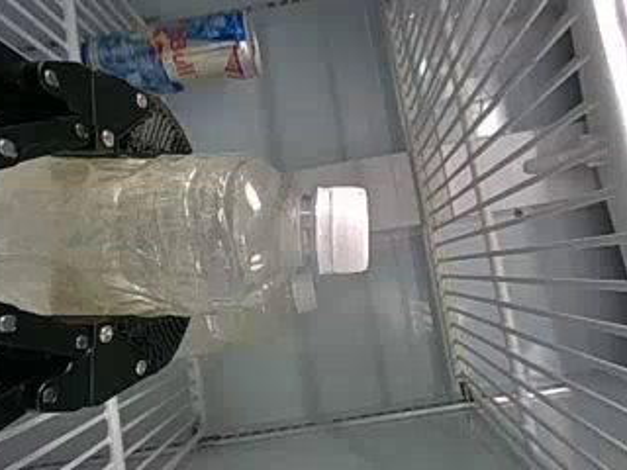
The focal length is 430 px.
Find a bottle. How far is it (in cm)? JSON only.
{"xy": [167, 235], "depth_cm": 13.1}
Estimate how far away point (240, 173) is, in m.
0.140
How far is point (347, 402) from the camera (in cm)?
46.0
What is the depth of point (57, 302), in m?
0.136
